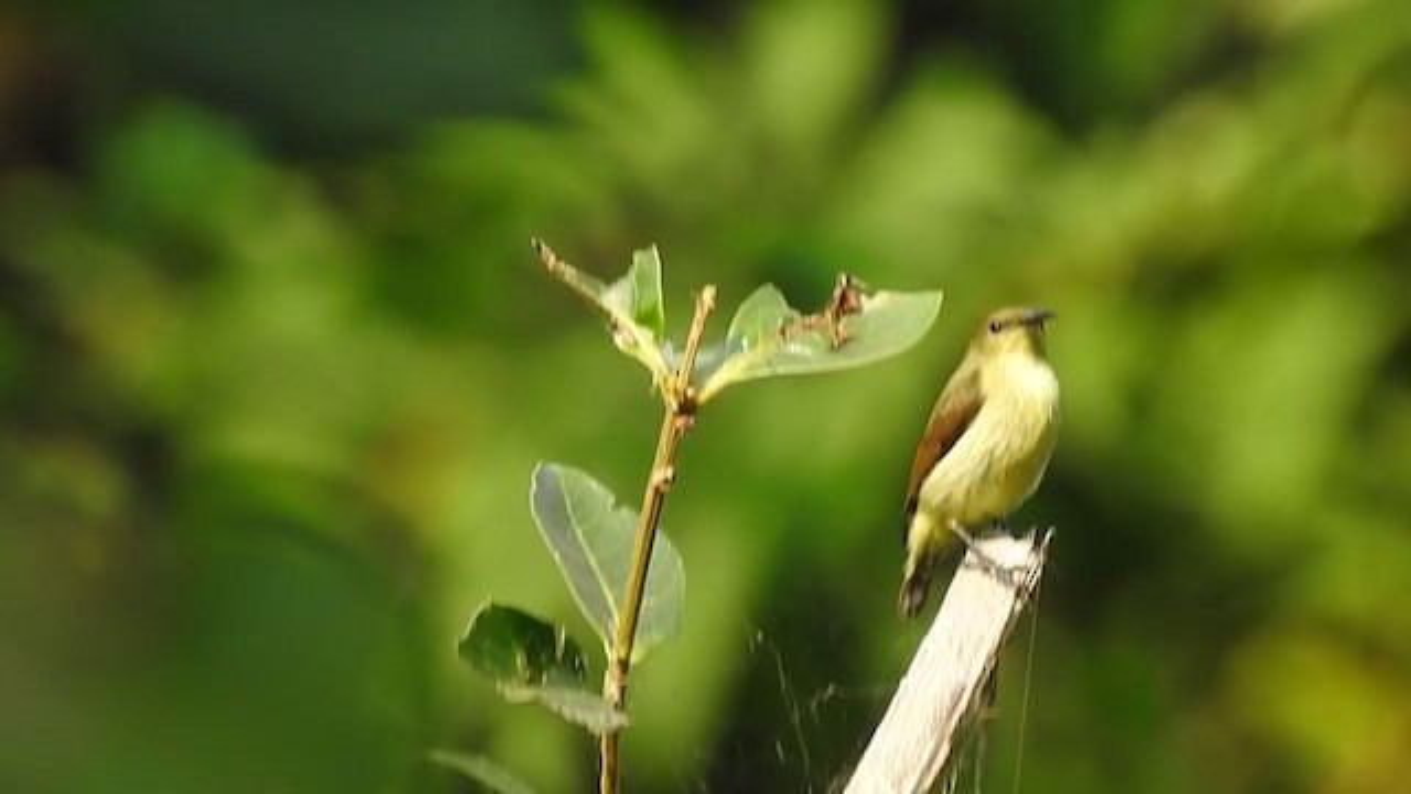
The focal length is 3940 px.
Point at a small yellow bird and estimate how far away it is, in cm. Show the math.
Pixel: (979, 444)
Opposite edges: (902, 616), (1041, 309)
Span in pixels = sqrt((1041 - 902)^2 + (616 - 309)^2) = 337 px
Real span: about 9.0 cm
Distance from the camera = focal length * real span / span in pixels = 3940 * 9.0 / 337 = 105.2 cm
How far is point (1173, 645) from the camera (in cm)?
134.1
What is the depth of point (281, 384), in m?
1.30
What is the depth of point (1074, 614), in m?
1.32
